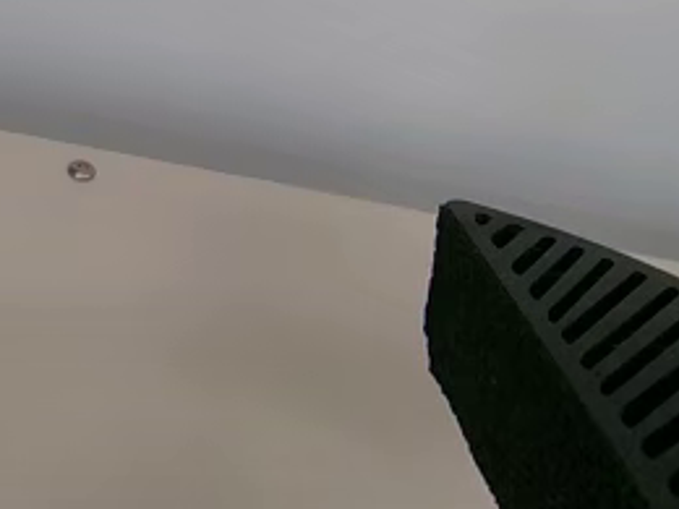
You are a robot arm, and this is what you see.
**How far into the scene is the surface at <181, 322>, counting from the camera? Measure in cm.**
Roughly 45.3 cm

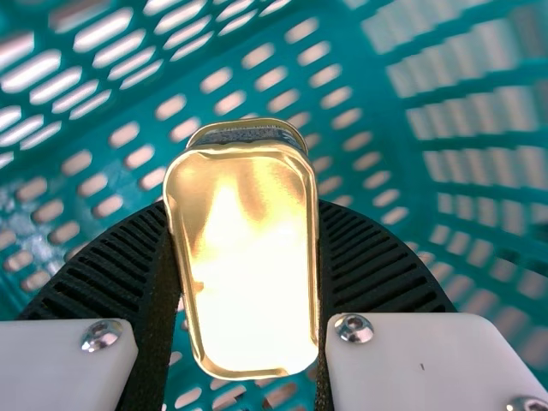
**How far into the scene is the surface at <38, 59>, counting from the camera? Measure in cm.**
Roughly 13.7 cm

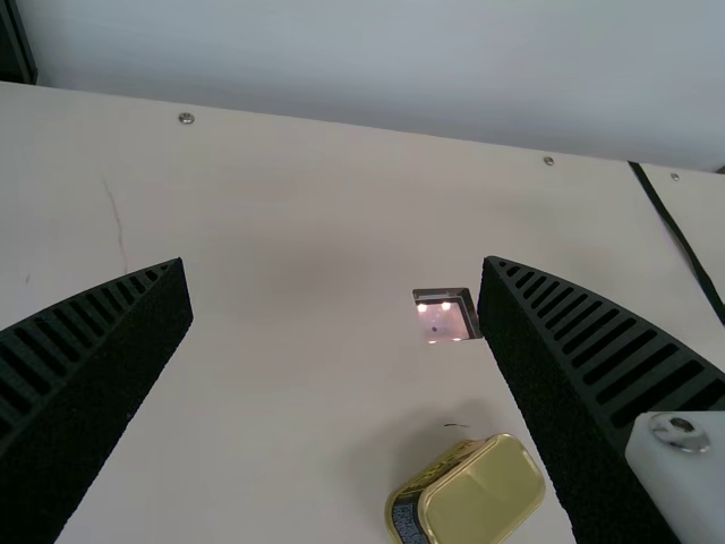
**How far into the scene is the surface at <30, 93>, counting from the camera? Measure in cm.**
Roughly 36.9 cm

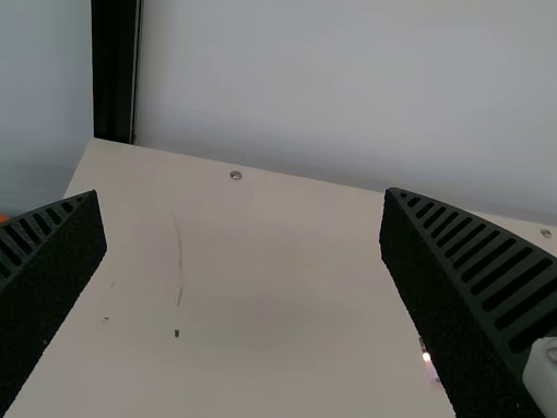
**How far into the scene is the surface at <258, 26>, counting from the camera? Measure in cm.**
Roughly 44.0 cm

